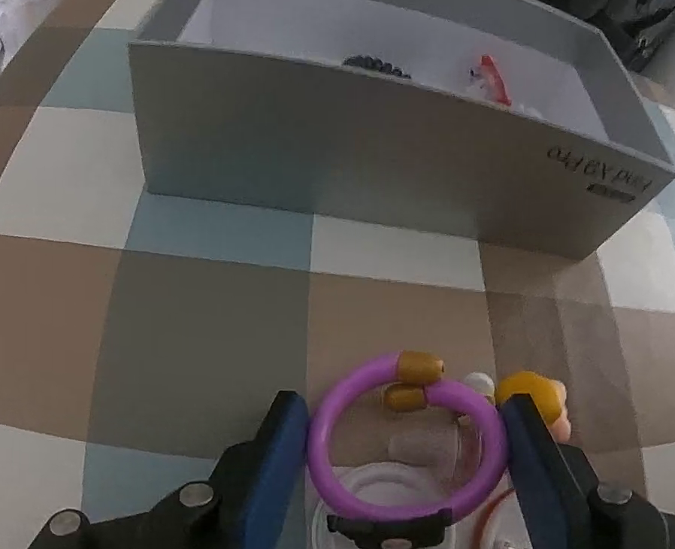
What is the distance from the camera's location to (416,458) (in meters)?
0.13

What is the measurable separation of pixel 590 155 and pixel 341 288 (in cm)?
9.1

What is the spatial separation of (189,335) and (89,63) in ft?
0.47

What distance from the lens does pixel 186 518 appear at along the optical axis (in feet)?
0.23

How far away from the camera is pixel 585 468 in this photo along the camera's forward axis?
0.253 ft

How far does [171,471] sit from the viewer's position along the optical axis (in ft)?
0.37

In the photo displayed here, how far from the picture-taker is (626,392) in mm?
152

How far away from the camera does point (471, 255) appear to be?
16.8 cm

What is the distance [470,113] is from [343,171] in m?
0.04

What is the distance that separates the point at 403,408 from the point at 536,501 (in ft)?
0.16

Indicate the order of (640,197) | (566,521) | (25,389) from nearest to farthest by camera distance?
(566,521) → (25,389) → (640,197)

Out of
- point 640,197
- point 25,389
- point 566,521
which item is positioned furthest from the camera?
point 640,197

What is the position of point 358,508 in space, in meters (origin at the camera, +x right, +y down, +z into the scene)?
(0.004, 0.055, 0.099)

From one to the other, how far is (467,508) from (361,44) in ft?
0.62

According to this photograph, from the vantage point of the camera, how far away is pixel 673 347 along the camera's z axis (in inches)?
6.59

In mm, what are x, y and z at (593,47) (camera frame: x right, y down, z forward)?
(118, -111, 177)

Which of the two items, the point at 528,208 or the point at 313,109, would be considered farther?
the point at 528,208

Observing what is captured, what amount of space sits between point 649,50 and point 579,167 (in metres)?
0.42

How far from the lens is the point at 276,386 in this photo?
13.1cm

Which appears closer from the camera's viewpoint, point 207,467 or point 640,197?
point 207,467

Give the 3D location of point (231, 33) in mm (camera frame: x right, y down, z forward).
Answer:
(-52, -110, 190)

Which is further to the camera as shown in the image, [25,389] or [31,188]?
[31,188]

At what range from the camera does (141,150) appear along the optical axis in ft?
0.44
